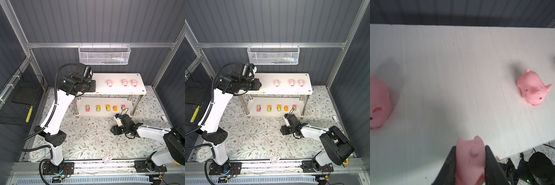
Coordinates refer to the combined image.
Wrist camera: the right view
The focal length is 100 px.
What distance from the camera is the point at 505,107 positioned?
0.144 m

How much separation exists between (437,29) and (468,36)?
0.049 m

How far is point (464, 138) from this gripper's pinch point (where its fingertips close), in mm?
30

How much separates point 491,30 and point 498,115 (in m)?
0.144

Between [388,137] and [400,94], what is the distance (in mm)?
44

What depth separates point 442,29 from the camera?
0.170 m

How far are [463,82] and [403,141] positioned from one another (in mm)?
94

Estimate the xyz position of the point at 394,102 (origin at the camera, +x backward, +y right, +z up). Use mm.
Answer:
(-125, -77, -11)

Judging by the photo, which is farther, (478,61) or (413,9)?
(413,9)

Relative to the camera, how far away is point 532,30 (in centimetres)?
20.8

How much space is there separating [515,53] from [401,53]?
18.1 cm

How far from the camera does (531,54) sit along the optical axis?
18.6 cm

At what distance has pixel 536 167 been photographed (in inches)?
10.20

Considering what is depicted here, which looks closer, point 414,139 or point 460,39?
point 414,139

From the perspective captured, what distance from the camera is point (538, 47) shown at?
0.195m

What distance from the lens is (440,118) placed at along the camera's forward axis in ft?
0.417

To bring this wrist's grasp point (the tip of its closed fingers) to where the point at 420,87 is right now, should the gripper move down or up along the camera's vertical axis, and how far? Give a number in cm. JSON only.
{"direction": "up", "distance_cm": 5.7}

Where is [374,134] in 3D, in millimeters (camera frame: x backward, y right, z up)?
(-113, -89, -40)

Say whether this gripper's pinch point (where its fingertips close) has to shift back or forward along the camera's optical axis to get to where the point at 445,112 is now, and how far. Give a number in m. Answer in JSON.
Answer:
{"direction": "forward", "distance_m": 0.036}

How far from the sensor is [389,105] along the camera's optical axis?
11.5cm

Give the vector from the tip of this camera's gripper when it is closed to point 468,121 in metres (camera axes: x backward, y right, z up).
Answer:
(-0.037, 0.002, 0.017)

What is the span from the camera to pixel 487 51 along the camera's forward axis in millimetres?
171

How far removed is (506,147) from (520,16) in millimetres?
582

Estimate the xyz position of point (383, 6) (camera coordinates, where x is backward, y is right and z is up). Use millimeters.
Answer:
(-345, -245, 251)

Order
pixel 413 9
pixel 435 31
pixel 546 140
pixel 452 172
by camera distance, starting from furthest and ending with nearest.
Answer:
pixel 413 9, pixel 435 31, pixel 546 140, pixel 452 172

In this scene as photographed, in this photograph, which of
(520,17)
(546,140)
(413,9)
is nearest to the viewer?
(546,140)

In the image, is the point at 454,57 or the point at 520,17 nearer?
the point at 454,57
